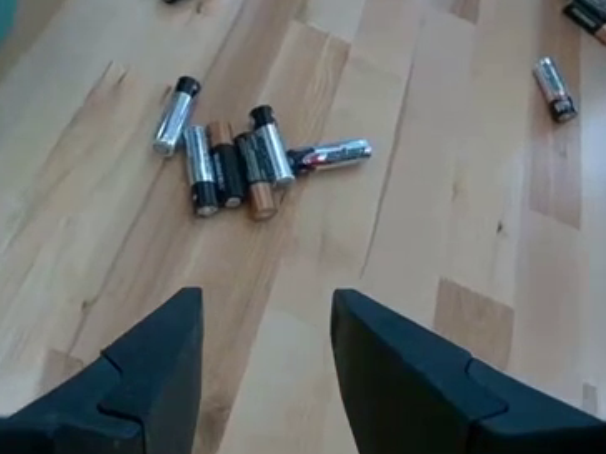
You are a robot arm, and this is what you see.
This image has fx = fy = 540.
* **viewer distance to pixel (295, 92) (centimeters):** 33.7
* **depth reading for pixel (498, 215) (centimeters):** 34.9
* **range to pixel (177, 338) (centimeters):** 8.0
